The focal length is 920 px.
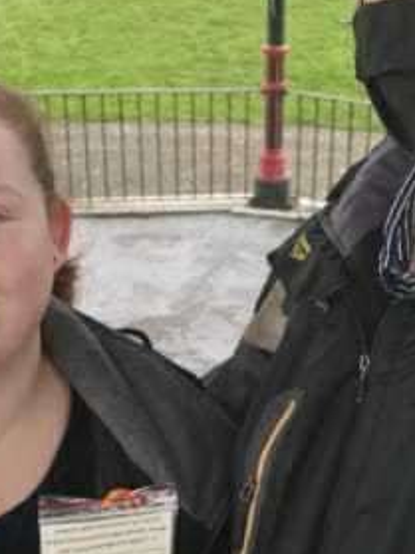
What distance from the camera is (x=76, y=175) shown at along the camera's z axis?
911 centimetres

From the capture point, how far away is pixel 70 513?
1080mm

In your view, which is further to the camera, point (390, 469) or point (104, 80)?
point (104, 80)

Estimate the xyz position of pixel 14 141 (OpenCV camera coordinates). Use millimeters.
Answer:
(-291, -204, 1400)

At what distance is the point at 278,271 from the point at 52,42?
18.0 meters

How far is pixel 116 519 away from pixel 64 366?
1.38ft

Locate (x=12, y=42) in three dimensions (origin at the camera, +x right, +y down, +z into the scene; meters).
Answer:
(-3.93, -4.74, 18.70)

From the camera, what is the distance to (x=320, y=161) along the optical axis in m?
9.95

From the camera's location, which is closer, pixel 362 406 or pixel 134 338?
pixel 362 406

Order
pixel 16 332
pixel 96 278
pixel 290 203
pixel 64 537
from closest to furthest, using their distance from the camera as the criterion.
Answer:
pixel 64 537 < pixel 16 332 < pixel 96 278 < pixel 290 203

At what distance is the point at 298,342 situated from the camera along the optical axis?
1.41 meters

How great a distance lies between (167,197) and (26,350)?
6.44m

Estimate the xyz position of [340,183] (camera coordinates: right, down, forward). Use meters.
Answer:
(0.23, -0.16, 1.60)

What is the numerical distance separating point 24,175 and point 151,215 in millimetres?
6043

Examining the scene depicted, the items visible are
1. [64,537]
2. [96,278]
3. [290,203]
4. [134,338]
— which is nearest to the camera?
[64,537]

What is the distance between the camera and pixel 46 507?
108 centimetres

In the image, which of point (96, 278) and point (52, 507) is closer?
point (52, 507)

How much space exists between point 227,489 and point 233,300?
4502 mm

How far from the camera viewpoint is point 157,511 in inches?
44.1

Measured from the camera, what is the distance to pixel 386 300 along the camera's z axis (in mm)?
1327

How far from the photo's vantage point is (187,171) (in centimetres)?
943

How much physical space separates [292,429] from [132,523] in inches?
11.8

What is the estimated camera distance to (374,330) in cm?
130
